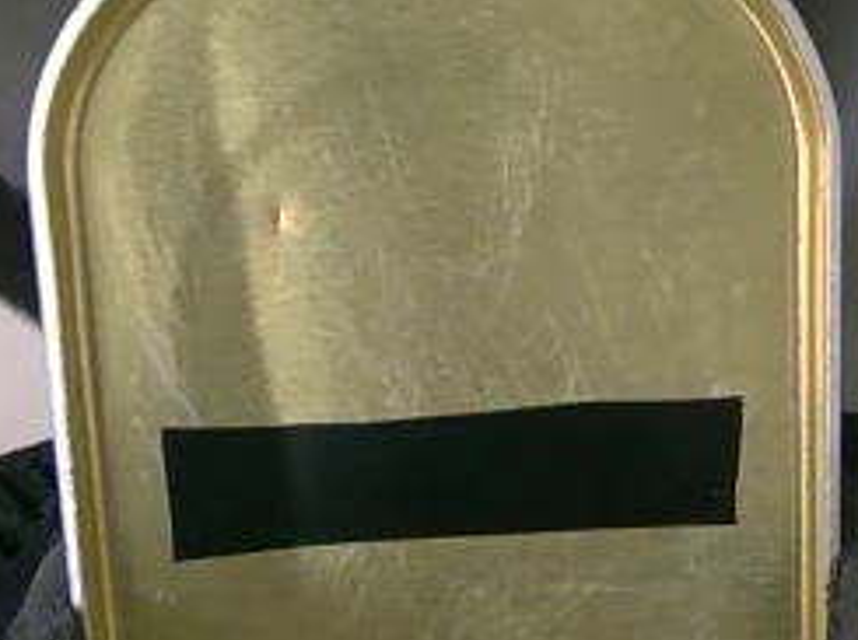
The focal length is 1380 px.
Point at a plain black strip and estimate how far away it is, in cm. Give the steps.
Pixel: (597, 463)
Edge pixels: (170, 495), (737, 461)
Apparent span = sqrt((737 - 170)**2 + (495 - 461)**2) = 568 px
True span ~ 4.0 cm
Distance = focal length * true span / apparent span = 1380 * 4.0 / 568 = 9.7 cm
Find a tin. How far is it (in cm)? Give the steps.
Pixel: (432, 201)
Edge pixels: (71, 549), (828, 549)
Apparent span = 828 - 71 = 757 px
True span ~ 5.4 cm
Distance = focal length * true span / apparent span = 1380 * 5.4 / 757 = 9.8 cm
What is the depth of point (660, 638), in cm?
10.1
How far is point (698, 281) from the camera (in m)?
0.099
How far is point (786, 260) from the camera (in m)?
0.099
